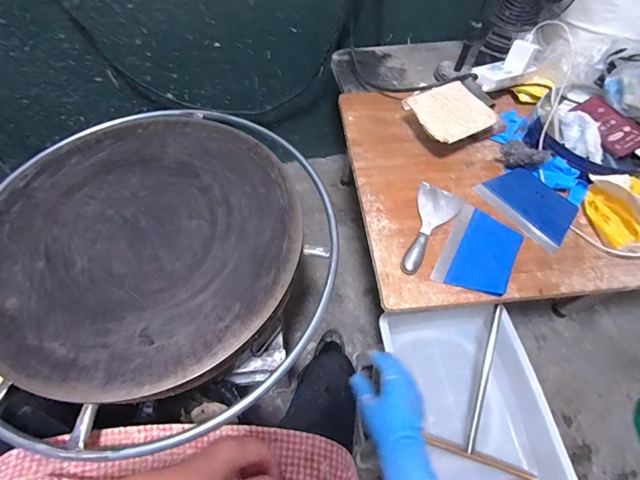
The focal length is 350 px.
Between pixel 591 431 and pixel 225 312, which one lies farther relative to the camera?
pixel 591 431

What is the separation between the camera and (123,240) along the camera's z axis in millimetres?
625

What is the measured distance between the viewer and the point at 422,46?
3.370ft

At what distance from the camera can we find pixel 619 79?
2.526ft

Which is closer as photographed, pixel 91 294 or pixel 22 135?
pixel 91 294

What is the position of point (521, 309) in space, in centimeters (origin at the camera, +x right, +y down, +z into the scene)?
(69.6, 24.2, 121.3)

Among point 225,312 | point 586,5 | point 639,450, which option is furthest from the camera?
point 639,450

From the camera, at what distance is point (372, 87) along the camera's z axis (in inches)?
34.99

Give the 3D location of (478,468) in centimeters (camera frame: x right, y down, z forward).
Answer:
(30.0, 43.4, 66.8)

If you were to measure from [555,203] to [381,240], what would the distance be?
378 millimetres

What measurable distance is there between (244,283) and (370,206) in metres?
0.293

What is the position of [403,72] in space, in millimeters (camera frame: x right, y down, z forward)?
(230, -463, 957)

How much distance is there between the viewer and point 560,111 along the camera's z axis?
785 mm

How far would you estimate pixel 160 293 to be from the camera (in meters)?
0.578

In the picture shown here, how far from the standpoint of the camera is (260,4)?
0.886 m

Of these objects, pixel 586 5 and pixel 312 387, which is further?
pixel 586 5

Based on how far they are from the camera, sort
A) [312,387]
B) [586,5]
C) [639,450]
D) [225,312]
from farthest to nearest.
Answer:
[639,450], [586,5], [312,387], [225,312]

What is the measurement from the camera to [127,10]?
32.12 inches

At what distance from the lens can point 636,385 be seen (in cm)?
110.8

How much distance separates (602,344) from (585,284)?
72.1cm

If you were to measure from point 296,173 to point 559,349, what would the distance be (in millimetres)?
1116

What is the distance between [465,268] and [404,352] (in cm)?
25.8

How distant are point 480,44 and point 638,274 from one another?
658mm
